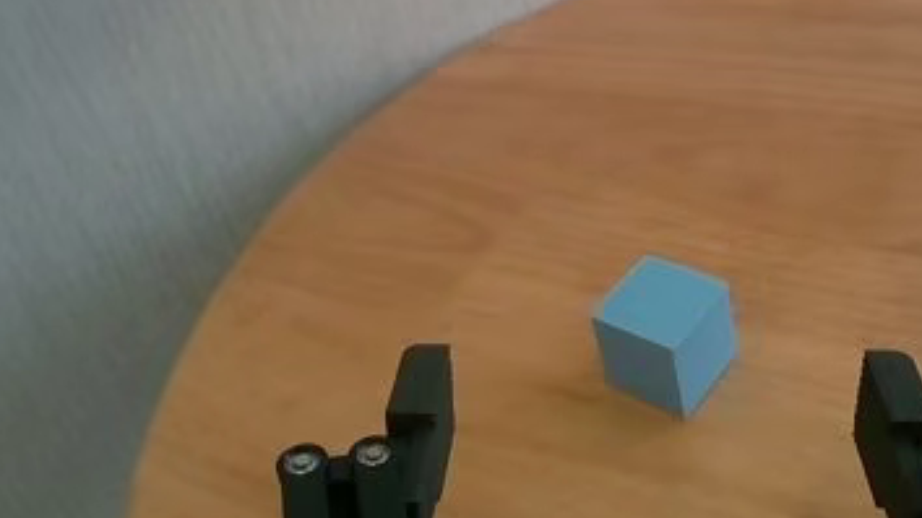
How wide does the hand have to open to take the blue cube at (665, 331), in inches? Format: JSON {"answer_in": 1.7}
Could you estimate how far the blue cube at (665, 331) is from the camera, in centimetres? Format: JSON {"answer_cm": 29.3}
